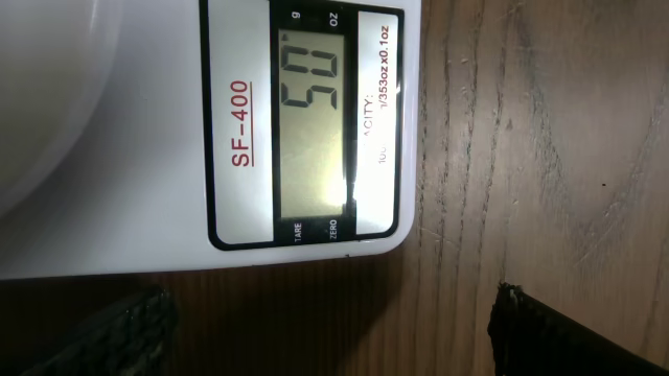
| object length the display located at <312, 72> | 51 millimeters. |
